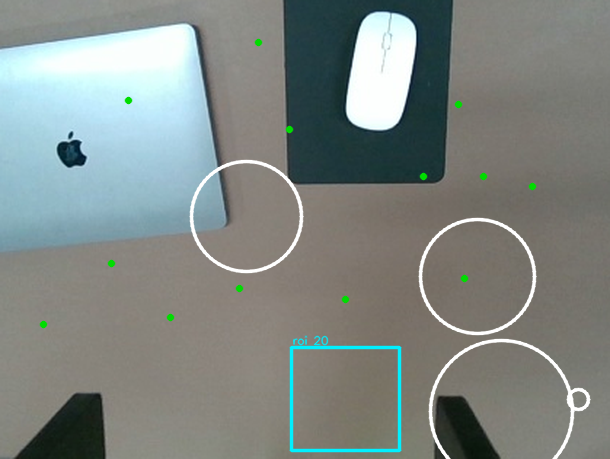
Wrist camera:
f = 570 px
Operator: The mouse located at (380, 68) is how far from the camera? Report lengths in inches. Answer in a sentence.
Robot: The distance from the camera to the mouse located at (380, 68) is 21.1 inches.
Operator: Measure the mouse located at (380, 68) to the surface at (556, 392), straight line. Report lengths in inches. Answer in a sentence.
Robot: Taking depth into account, the mouse located at (380, 68) and the surface at (556, 392) are 17.2 inches apart.
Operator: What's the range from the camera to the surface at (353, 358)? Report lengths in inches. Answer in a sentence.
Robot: The range from the camera to the surface at (353, 358) is 26.2 inches.
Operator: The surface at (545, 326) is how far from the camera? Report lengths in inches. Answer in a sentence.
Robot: In this image, the depth of the surface at (545, 326) is roughly 25.4 inches.
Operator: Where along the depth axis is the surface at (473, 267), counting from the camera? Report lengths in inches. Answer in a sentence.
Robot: From where the picture was taken, the surface at (473, 267) is about 24.6 inches away.
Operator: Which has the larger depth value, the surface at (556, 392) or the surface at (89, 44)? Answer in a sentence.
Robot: In terms of distance to the camera, between the surface at (556, 392) and the surface at (89, 44) the larger belongs to the surface at (556, 392).
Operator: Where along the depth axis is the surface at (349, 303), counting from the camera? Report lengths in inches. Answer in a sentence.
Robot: The estimated depth of the surface at (349, 303) from the camera is 25.4 inches.
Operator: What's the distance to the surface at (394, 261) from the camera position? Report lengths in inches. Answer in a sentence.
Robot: In this image, the depth of the surface at (394, 261) is roughly 24.7 inches.
